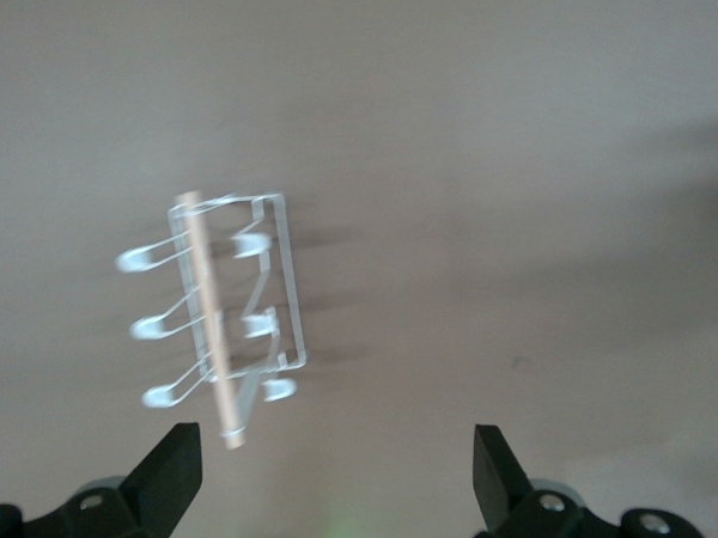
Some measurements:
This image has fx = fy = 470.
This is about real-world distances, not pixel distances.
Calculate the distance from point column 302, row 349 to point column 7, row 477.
17.2 in

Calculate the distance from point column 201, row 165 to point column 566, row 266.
19.6 in

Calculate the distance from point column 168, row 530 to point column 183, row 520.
25.2 in

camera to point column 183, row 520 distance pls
26.0 in

